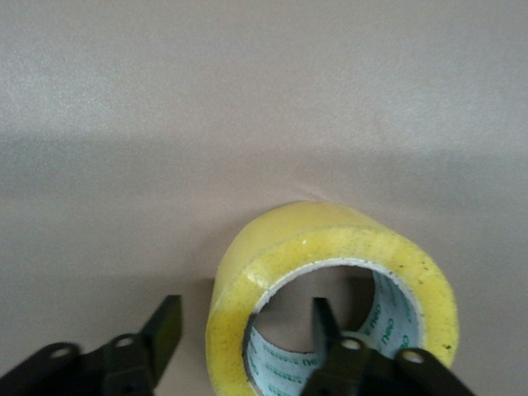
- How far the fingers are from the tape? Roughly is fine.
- 7 centimeters
